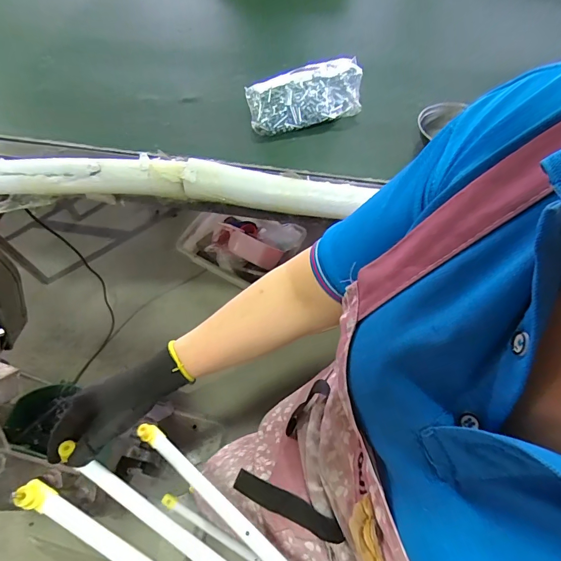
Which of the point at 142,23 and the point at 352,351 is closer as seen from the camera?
the point at 352,351

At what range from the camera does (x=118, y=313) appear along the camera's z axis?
1.719m

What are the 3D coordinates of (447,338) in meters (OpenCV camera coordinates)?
(0.090, 0.031, 0.205)

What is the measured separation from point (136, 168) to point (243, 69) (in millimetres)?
537

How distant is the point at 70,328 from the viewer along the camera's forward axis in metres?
1.643

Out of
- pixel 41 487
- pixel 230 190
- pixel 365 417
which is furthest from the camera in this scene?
pixel 230 190

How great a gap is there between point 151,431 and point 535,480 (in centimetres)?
46.6

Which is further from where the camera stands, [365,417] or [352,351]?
[352,351]

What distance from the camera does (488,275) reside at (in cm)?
20.1

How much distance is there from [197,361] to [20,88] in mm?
1221

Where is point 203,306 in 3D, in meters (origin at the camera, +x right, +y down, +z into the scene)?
(-0.343, 0.118, 1.702)

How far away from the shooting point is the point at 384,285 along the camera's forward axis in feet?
0.832

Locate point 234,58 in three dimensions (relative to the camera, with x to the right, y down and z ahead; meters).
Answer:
(-0.139, -0.671, 1.154)

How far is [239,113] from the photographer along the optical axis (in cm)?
103.2

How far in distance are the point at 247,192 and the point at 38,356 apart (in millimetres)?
1281

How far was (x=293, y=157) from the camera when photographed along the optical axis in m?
0.847

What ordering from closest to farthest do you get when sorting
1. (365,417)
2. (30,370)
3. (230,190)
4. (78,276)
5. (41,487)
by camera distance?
(365,417) → (41,487) → (230,190) → (30,370) → (78,276)

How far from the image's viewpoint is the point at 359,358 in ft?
0.799

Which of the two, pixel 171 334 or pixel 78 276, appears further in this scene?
pixel 78 276

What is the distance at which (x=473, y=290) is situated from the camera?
0.668 feet

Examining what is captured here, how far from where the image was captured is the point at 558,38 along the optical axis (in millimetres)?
964

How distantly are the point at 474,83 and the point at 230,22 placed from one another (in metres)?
0.769

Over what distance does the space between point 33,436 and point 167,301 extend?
3.702ft
